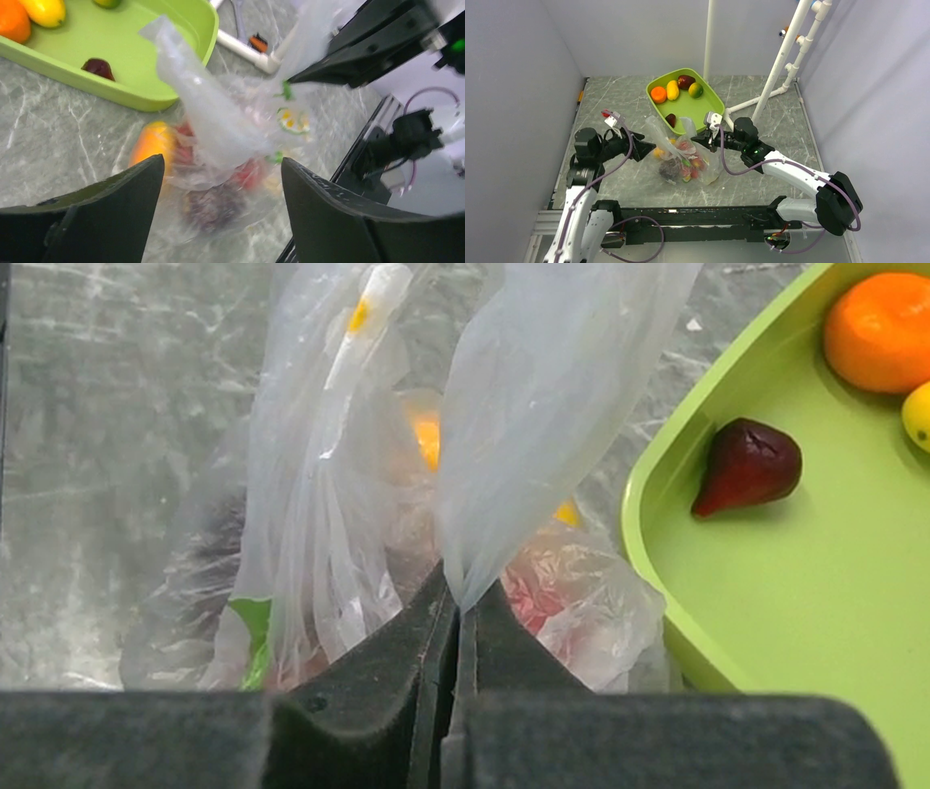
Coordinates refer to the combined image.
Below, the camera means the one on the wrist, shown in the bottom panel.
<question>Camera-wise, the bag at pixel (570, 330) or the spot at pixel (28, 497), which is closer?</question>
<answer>The bag at pixel (570, 330) is closer to the camera.</answer>
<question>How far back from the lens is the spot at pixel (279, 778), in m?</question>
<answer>It's about 0.037 metres away.</answer>
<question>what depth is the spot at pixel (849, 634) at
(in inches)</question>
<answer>About 14.6 inches.</answer>
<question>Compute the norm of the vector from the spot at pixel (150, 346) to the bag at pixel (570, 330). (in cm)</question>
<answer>Looks like 40.8 centimetres.</answer>
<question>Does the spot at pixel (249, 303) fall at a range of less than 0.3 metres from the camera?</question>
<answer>No.</answer>
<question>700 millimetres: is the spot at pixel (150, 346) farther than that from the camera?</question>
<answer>No.</answer>
